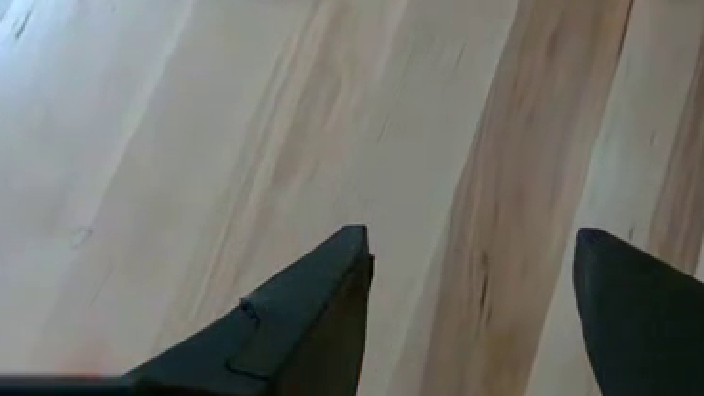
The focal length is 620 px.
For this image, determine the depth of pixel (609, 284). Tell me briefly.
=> From where the picture was taken, pixel (609, 284) is about 8.7 cm away.
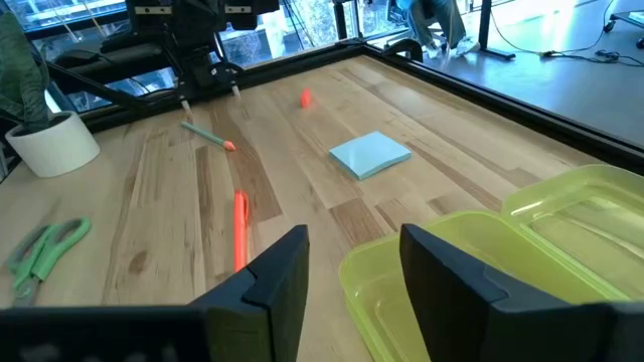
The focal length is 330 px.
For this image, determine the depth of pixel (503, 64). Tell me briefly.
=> From where the picture was taken, pixel (503, 64) is about 280.7 cm away.
